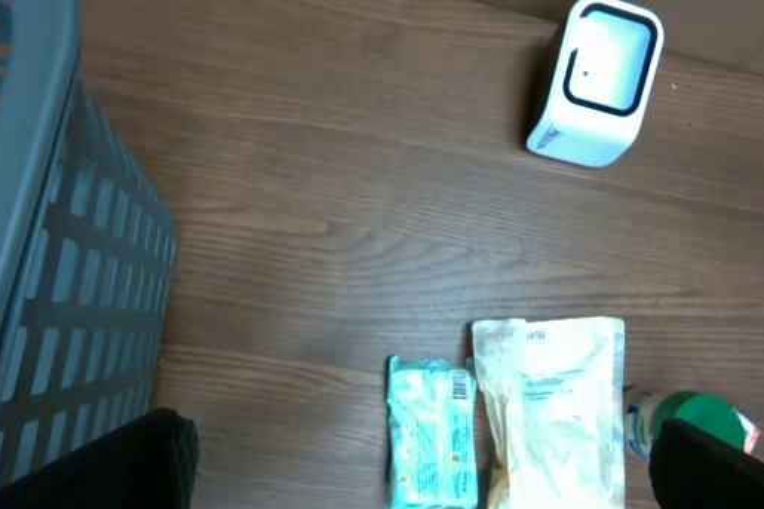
**Question:** If the gripper closed right now aiming at the white barcode scanner, on which side of the white barcode scanner, from the camera's view, would the gripper close, left or right?
**Answer:** Left.

**Question:** If this photo were rotated 90 degrees counterclockwise, would the white barcode scanner end up below or above the teal packet located at (433,386)?
**Answer:** Above.

**Question:** Scanning the photo from top to bottom, which of the white barcode scanner or the teal packet located at (433,386) would you reach first?
**Answer:** The white barcode scanner.

**Question:** Which of the white barcode scanner or the teal packet located at (433,386) leaves more empty space between itself and the top of the image?
**Answer:** The teal packet.

